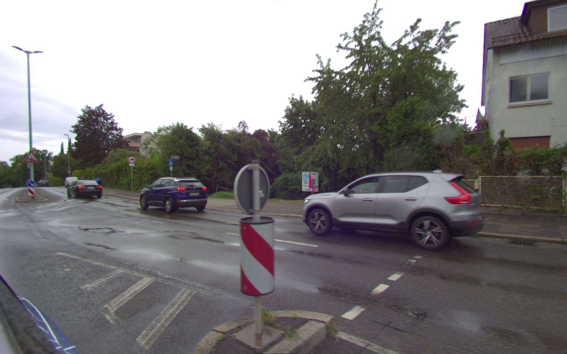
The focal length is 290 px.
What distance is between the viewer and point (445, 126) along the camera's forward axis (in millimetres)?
11512

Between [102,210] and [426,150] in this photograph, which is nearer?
[426,150]

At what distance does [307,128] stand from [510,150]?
758 inches

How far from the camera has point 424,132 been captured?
472 inches

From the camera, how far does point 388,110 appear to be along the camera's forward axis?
15.4 meters

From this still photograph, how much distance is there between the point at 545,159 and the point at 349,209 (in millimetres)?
7168

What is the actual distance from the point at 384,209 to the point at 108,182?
1661 inches

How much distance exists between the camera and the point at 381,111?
15172mm

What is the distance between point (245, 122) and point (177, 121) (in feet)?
48.5

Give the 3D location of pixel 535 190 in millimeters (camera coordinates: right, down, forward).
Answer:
(8258, 441, 9490)

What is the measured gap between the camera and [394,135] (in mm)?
13163

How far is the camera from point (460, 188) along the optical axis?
5.80 m

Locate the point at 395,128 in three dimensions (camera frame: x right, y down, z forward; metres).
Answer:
(5.45, -2.16, 13.81)

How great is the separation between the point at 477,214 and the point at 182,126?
25045 millimetres

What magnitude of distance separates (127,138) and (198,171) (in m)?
51.4

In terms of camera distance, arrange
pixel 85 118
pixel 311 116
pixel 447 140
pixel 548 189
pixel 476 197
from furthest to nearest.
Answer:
pixel 85 118 → pixel 311 116 → pixel 447 140 → pixel 548 189 → pixel 476 197

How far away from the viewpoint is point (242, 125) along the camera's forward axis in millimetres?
39873

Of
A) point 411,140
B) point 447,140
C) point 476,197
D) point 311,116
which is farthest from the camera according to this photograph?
point 311,116

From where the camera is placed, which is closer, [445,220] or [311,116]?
[445,220]

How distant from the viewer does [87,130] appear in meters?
56.0

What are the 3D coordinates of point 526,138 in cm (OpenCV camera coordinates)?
(1172, -171, 1395)

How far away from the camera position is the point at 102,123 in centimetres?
5961

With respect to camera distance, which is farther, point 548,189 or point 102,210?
point 102,210
